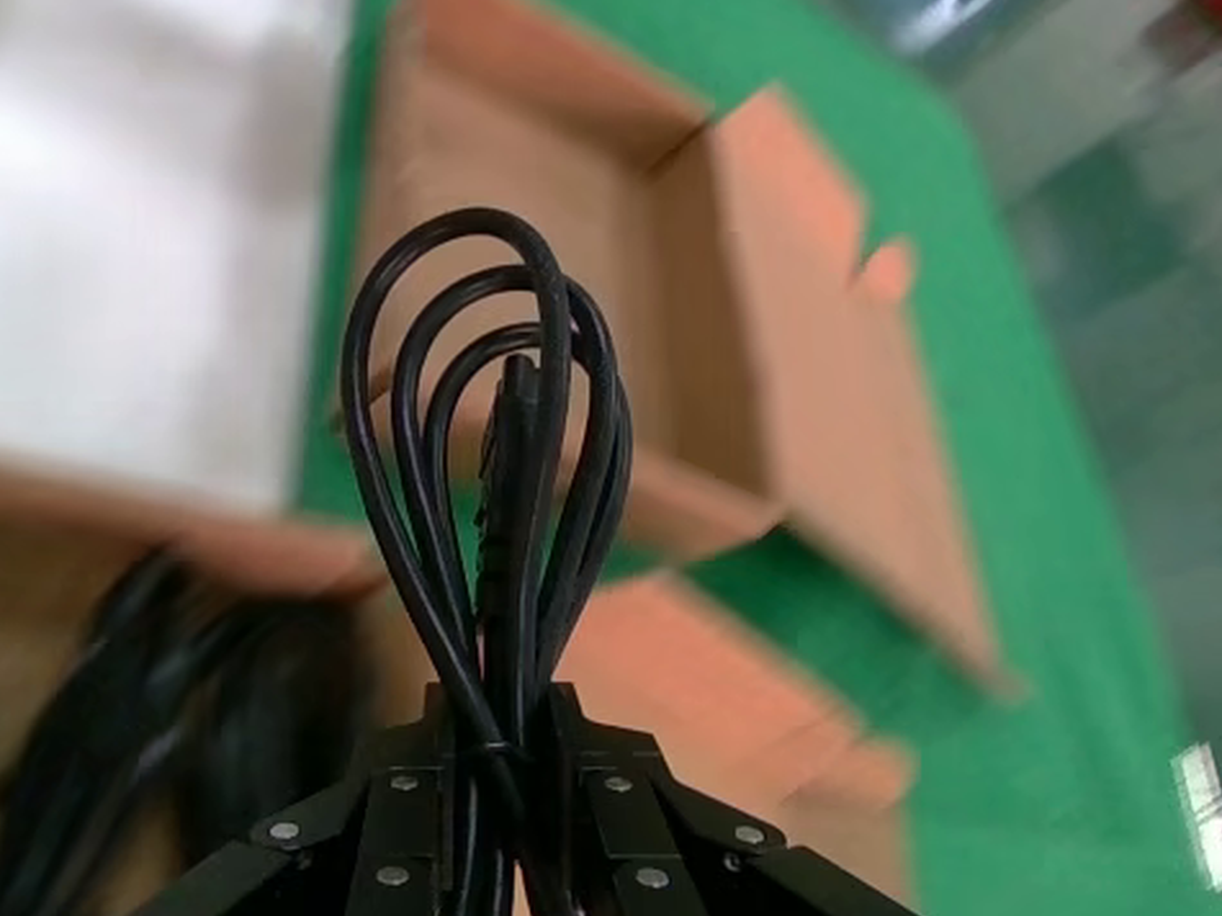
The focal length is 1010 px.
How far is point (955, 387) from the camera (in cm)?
65.0
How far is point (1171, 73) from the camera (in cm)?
475.2
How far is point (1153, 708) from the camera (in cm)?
58.0
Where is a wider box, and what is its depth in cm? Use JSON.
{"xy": [780, 400], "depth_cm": 45.1}
